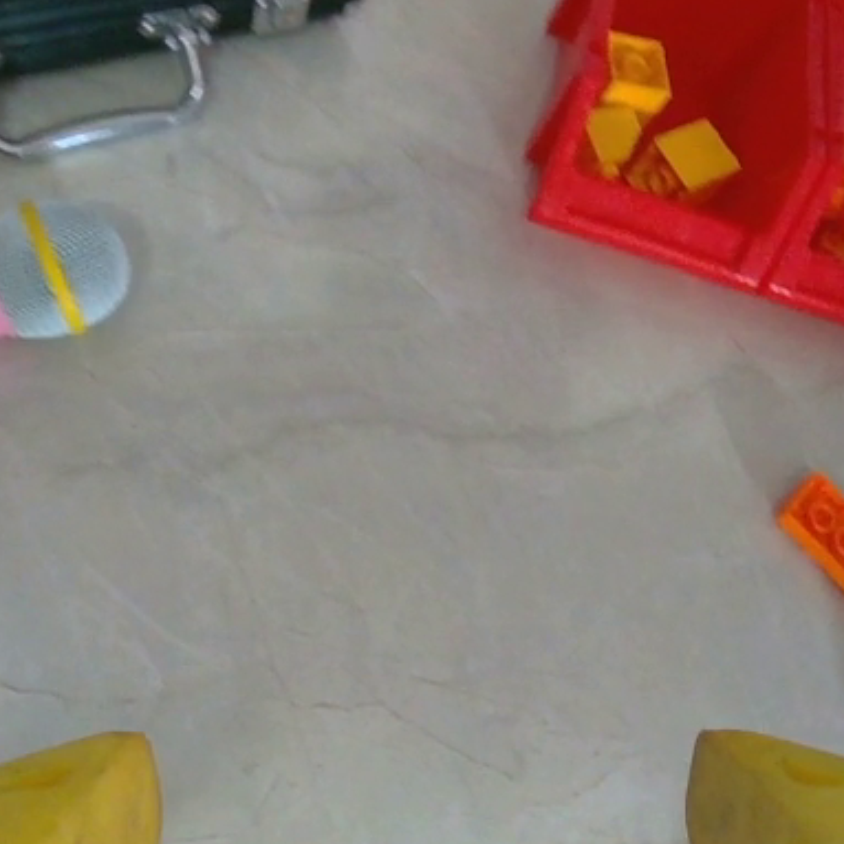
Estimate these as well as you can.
What's the along-axis gap between the gripper tips and the orange clip brick at (820,521)? Reply in plain English.
Answer:
286 mm along the approach axis.
Compute the lateral displacement of the orange clip brick at (820,521) from the center of the fingertips. Reply in plain English.
Answer:
It comes to 193 mm right.
